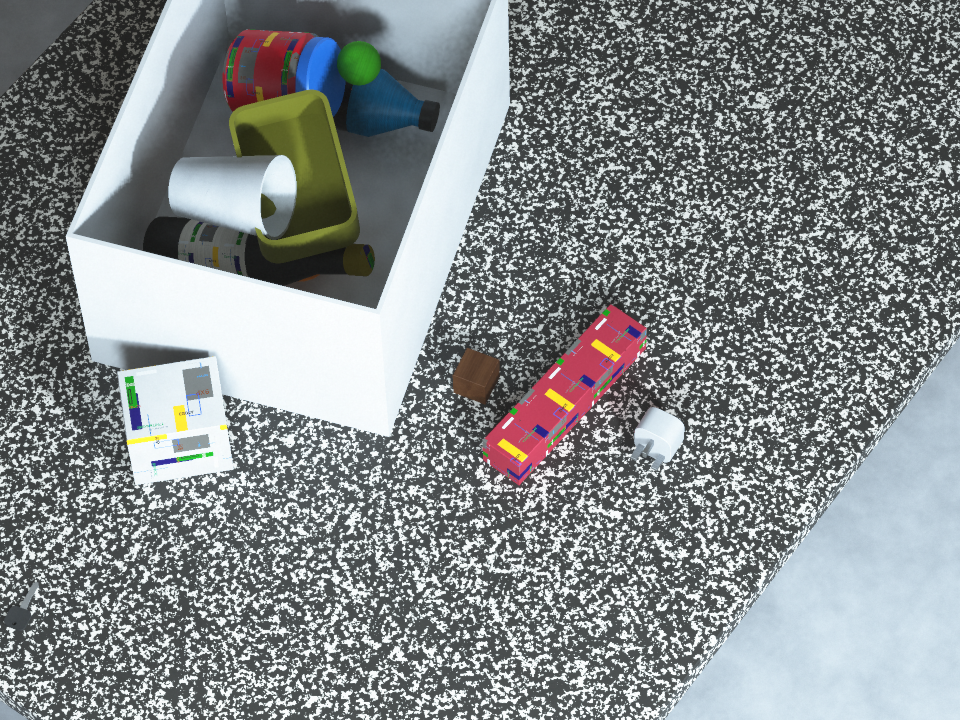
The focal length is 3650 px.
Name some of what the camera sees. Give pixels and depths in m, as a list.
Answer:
- ball (359, 63): 3.508 m
- box (175, 420): 3.373 m

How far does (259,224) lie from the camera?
336.2cm

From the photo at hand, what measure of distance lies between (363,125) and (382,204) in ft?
0.26

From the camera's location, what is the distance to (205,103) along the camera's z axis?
3.66 m

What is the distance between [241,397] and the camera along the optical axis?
3.48 metres

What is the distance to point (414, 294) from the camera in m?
3.41

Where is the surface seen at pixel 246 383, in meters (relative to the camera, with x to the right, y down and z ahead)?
(-0.221, 0.022, 3.452)

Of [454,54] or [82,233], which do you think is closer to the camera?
[82,233]

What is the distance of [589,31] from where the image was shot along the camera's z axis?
369.8cm

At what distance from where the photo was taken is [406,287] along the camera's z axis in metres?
3.36

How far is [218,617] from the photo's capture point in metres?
3.36

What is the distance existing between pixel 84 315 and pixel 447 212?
14.06 inches

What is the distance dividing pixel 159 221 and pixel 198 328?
0.16 metres

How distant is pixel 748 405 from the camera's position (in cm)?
346.8

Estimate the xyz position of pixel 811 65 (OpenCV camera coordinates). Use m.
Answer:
(0.334, -0.297, 3.671)

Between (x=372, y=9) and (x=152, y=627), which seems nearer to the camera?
(x=152, y=627)

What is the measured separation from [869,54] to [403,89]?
0.48m
